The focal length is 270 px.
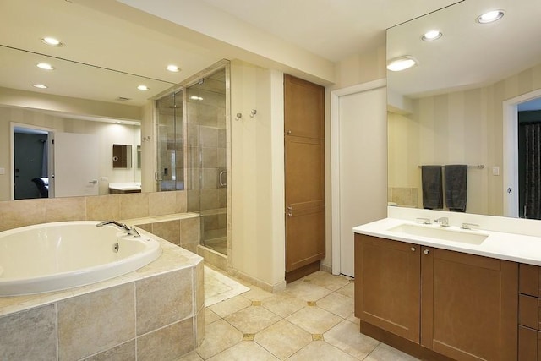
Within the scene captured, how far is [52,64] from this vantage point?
9.60 ft

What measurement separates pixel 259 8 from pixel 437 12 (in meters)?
1.39

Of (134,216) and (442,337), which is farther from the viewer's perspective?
(134,216)

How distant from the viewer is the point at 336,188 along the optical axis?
3178mm

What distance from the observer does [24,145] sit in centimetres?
278

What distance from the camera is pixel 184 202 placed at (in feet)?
13.1

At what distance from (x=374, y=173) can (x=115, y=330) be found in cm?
257

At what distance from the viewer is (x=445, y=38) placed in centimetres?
211

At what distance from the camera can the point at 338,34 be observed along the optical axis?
2.50m

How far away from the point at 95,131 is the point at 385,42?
3375 mm

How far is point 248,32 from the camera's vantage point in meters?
2.29

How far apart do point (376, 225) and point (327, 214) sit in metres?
1.11

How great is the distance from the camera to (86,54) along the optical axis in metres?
2.91

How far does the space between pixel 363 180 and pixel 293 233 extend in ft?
3.16

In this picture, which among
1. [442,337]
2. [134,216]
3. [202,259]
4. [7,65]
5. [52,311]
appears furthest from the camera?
[134,216]

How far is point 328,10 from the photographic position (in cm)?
214

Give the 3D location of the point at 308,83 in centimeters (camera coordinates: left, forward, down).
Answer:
(-43, 308, -110)

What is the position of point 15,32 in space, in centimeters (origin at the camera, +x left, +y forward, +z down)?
(226, 241, -131)

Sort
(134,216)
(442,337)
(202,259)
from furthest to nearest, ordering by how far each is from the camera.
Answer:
(134,216) → (202,259) → (442,337)

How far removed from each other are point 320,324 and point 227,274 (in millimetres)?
1416

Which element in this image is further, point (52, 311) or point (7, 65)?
point (7, 65)

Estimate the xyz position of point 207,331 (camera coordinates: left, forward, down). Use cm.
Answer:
(49, 213, 119)

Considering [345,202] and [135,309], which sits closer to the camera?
[135,309]
